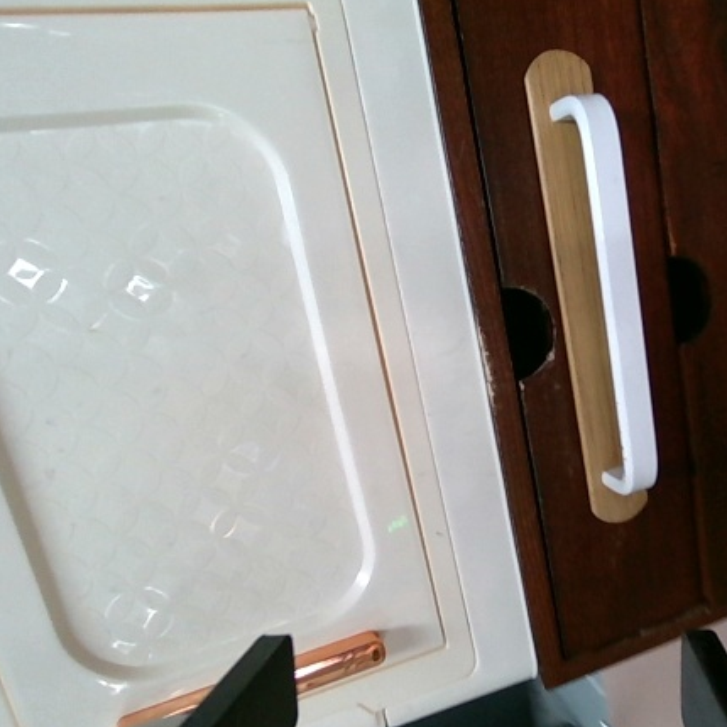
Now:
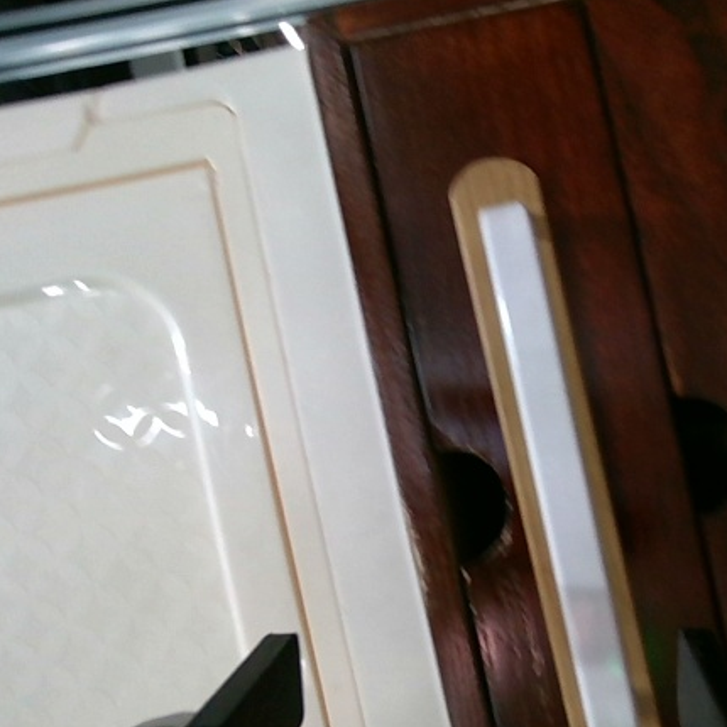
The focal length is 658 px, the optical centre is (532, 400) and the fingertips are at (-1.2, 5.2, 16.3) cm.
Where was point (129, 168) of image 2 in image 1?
out of view
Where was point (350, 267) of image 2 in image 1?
[440, 128]
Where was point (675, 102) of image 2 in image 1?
[688, 25]
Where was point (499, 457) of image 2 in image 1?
[550, 295]
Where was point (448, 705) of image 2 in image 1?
[506, 483]
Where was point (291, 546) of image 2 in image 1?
[386, 364]
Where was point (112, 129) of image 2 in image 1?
out of view
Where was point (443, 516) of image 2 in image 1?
[506, 340]
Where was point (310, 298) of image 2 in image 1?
[404, 151]
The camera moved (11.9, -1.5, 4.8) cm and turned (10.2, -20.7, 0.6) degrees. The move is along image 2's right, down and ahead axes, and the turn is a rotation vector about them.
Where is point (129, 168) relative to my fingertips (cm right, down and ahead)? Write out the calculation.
Match in image 1: out of view, so can't triangulate
Depth by eye ~ 21.9 cm
Right of the camera ~ -13.6 cm
Down from the camera ~ -7.8 cm
Offset = (right, down, depth) - fingertips = (-13.6, -7.8, 21.9) - (-1.2, 5.2, 16.3) = (-12.4, -13.0, 5.6) cm
Between the fingers? no
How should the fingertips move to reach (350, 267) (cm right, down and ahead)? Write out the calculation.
Match in image 1: (440, 128)
Lens distortion: small
With the camera's turn undone = (440, 128) rotated by (-10.2, 20.7, -0.6) degrees = (678, 255)
Disparity in x = 678 - 350 = 328 px
Pixels from centre = 678 - 532 = 146 px
Depth = (focal length * move right - pixels from centre * move ahead) / disparity = (658 * 11.9 - 146 * 4.8) / 328 = (7830.2 - 700.8) / 328 = 7129.4 / 328 = 21.7 cm
Right of the camera = (x - centre x) * depth / focal length = (350 - 532) * 21.7 / 658 = -6.0 cm
Down from the camera = (y - centre y) * depth / focal length = (267 - 400) * 21.7 / 658 = -4.4 cm
Offset = (right, down, depth) - fingertips = (-6.0, -4.4, 21.7) - (-1.2, 5.2, 16.3) = (-4.8, -9.6, 5.4) cm
Between the fingers? no
